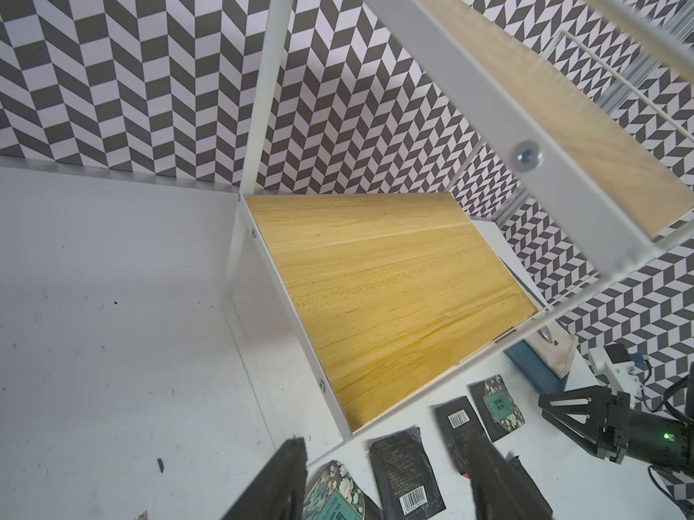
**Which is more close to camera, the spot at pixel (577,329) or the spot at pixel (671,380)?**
the spot at pixel (671,380)

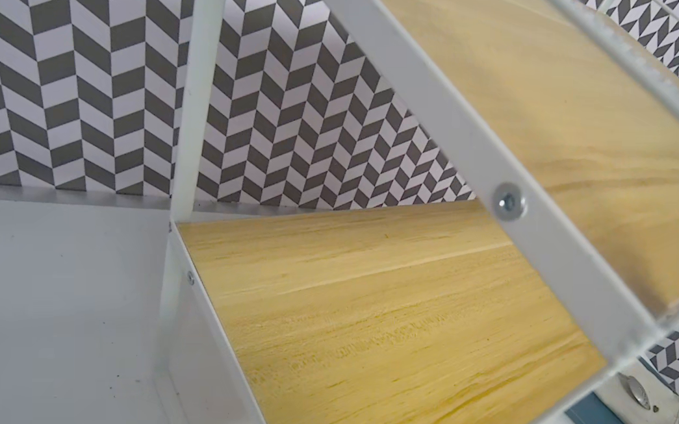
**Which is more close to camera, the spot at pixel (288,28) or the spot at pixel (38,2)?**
the spot at pixel (38,2)

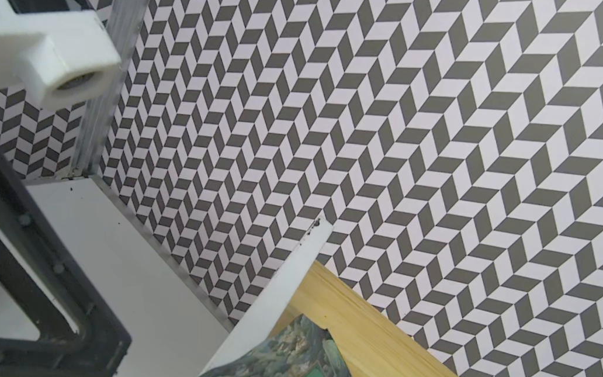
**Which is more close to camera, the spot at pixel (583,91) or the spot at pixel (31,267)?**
the spot at pixel (31,267)

